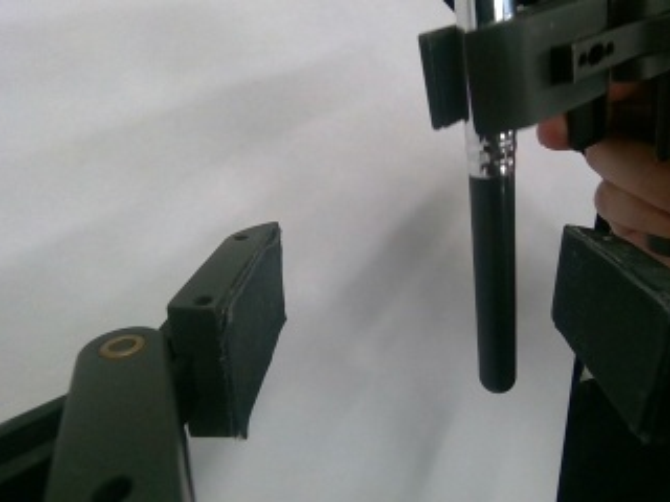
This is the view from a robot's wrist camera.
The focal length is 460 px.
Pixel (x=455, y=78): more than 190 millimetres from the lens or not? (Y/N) N
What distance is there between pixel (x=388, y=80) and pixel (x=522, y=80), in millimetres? Roughly 212 millimetres.
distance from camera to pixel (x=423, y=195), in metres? 0.255 metres.
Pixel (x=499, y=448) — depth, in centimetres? 19.4 centimetres from the camera.
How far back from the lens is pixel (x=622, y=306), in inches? Looks like 3.1 inches.
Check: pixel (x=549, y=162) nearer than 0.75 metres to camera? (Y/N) Y
